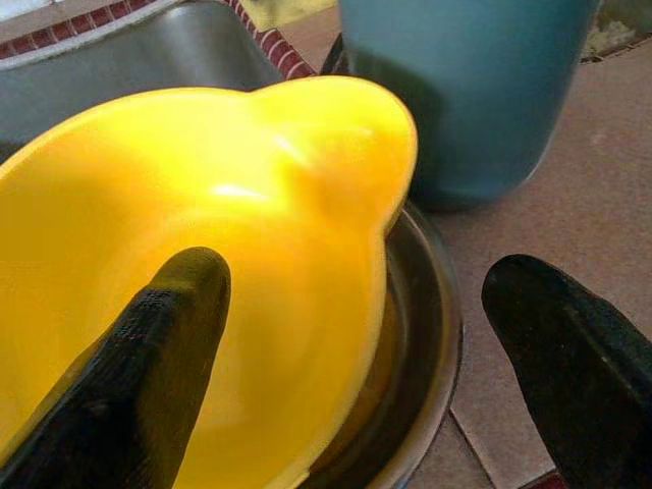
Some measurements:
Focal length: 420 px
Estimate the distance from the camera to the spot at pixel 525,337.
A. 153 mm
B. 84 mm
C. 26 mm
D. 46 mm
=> B
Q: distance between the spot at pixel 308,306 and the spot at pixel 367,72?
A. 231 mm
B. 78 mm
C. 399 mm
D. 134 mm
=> B
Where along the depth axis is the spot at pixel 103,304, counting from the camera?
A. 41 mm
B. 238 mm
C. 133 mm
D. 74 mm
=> C
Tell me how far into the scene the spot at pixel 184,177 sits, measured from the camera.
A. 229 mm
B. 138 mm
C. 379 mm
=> B
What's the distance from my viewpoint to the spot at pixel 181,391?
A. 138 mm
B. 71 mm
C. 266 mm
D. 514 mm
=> B
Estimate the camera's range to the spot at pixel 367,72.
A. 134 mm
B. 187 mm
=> A
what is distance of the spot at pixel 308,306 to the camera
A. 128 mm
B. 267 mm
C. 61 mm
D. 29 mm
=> A
